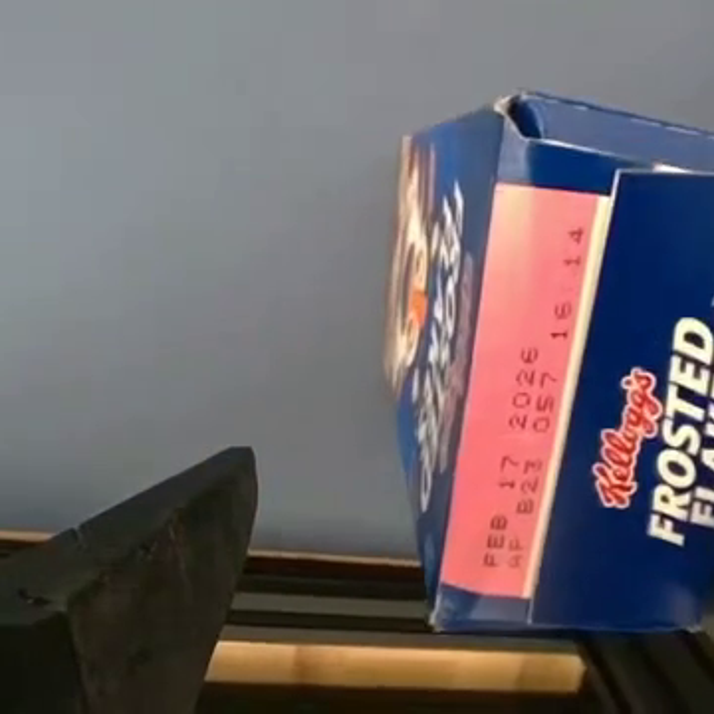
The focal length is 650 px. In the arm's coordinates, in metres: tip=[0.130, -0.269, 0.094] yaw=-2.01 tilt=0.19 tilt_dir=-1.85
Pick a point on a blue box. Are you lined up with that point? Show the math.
Blue box: pixel (599, 227)
Where the gripper would land: (473, 475)
Error right in the image ≈ 0.006 m
Error up in the image ≈ 0.045 m
Image right, in the arm's axes = (cos(yaw), sin(yaw)) = (cos(-2.01), sin(-2.01)) = (-0.425, -0.905)
Image up, in the arm's axes = (-sin(yaw), cos(yaw)) = (0.905, -0.425)
Move = error right * image right + error up * image up = 0.006 * (-0.425, -0.905) + 0.045 * (0.905, -0.425) = (0.038, -0.025) m
Target = tip + move = (0.130, -0.269) + (0.038, -0.025) = (0.168, -0.294) m
Distance to move = sqrt(0.038^2 + (-0.025)^2) = 0.045 m
Lined up (within 0.02 m)? 0.045 >= 0.02, so no
